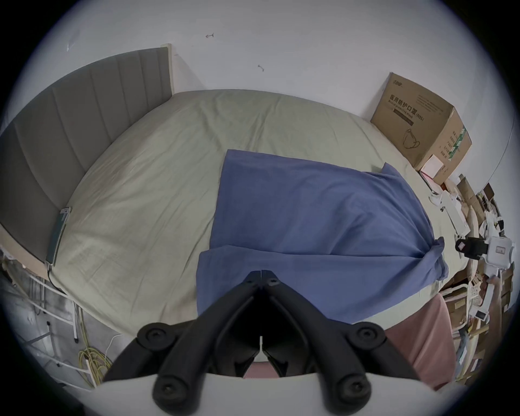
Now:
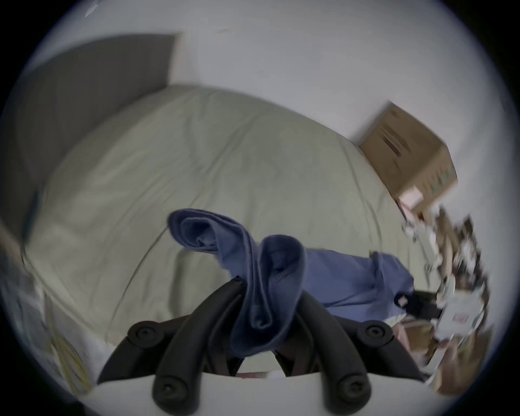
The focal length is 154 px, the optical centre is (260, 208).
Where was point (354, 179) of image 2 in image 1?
[375, 154]
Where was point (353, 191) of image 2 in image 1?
[377, 164]
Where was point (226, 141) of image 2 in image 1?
[249, 133]
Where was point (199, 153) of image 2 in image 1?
[226, 147]
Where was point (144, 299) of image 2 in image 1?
[197, 295]
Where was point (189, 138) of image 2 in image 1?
[212, 136]
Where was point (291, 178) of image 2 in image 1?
[319, 158]
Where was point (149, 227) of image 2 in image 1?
[192, 221]
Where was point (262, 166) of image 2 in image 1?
[289, 151]
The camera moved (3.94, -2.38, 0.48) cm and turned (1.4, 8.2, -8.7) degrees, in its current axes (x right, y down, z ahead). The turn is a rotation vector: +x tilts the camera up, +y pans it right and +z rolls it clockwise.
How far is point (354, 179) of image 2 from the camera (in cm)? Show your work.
Same point in image 1: (375, 154)
Lens distortion: too large to triangulate
Depth ≈ 57.2 cm
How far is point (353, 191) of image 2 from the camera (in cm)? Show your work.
Same point in image 1: (377, 164)
Lens distortion: too large to triangulate
Depth ≈ 50.8 cm
